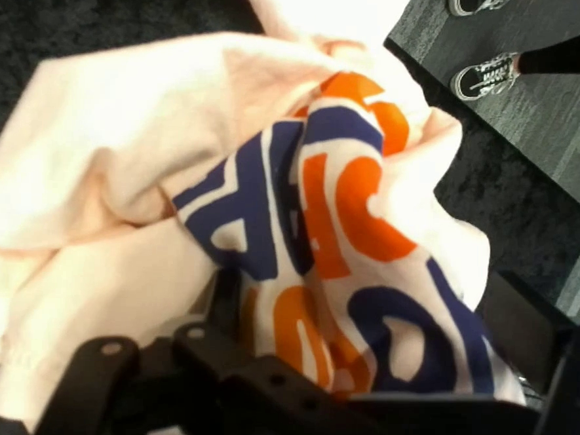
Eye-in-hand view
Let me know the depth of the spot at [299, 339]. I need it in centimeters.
Roughly 13 centimeters.
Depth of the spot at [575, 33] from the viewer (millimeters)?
Around 1404 millimeters.
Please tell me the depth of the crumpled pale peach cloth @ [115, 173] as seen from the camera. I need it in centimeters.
Looks like 13 centimeters.
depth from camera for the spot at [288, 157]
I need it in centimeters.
Its depth is about 14 centimeters.
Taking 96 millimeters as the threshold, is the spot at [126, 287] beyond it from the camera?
Yes.
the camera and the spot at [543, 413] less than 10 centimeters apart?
Yes.
